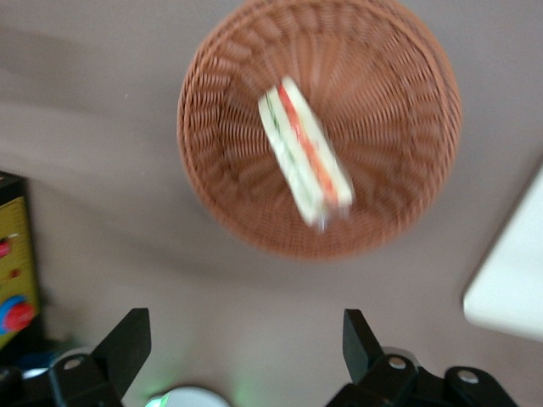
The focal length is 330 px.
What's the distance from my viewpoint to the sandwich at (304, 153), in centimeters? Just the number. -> 31.3
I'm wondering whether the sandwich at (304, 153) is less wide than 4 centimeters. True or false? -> false
